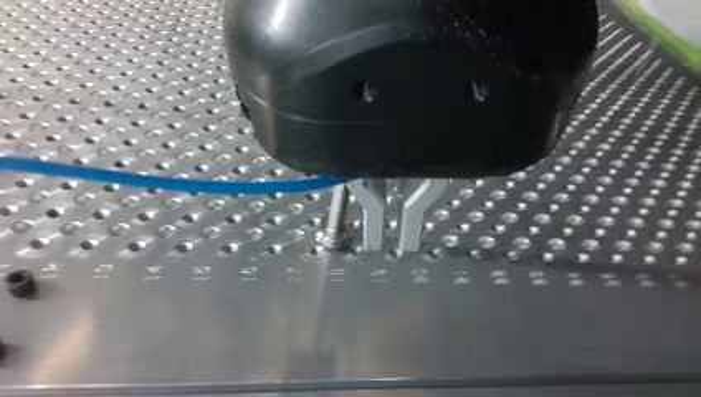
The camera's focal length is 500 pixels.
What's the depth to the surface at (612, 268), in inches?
The depth is 10.3 inches.
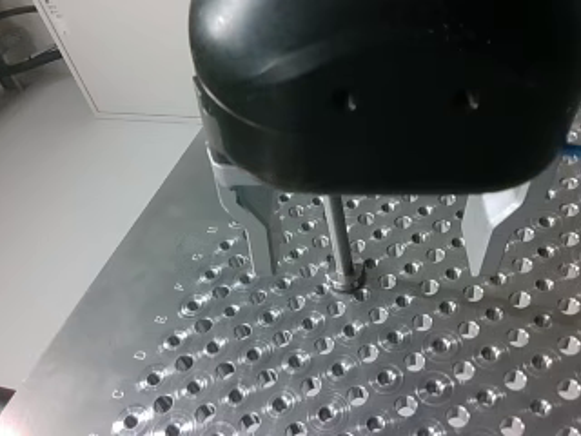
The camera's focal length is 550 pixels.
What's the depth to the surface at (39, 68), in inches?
The depth is 82.3 inches.
